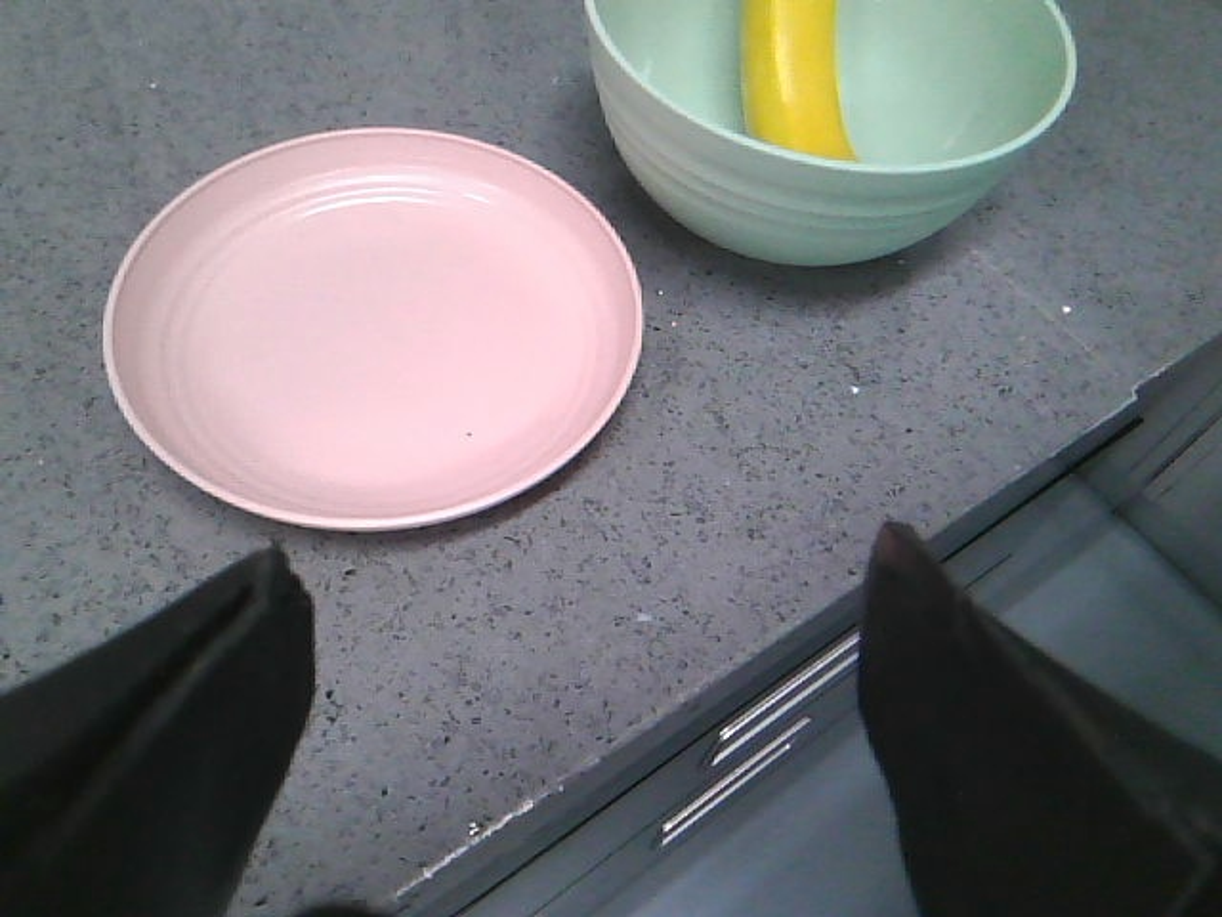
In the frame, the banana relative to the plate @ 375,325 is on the right.
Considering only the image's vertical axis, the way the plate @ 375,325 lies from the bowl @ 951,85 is down.
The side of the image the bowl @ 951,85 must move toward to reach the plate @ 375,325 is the left.
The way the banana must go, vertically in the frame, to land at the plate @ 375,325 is down.
